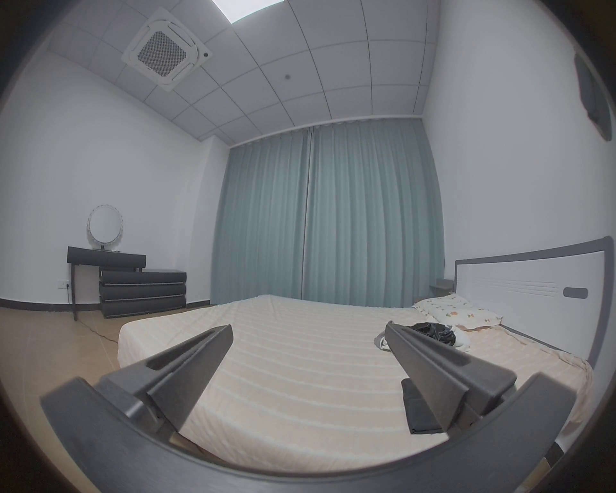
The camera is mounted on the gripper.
Between the spot at (352, 328) and the spot at (256, 258), what's closest to the camera?
=> the spot at (352, 328)
Between the spot at (202, 314) and the spot at (300, 194), what's closest to the camera?
=> the spot at (202, 314)
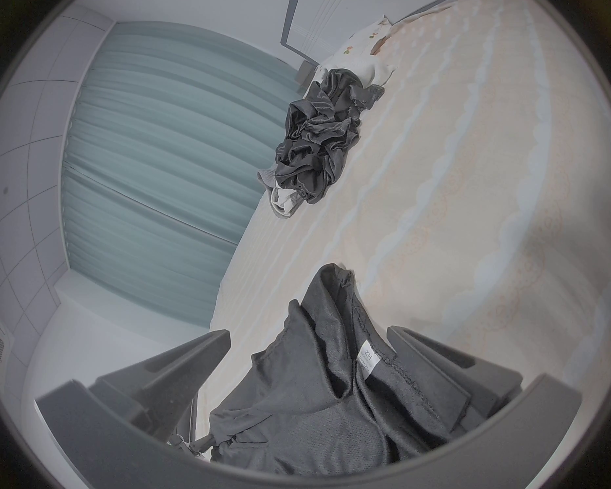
Between the spot at (196, 325) and the spot at (299, 326), what's closest to the camera?
=> the spot at (299, 326)
Between the spot at (386, 253) and the spot at (314, 175), what's closest to the camera?
=> the spot at (386, 253)
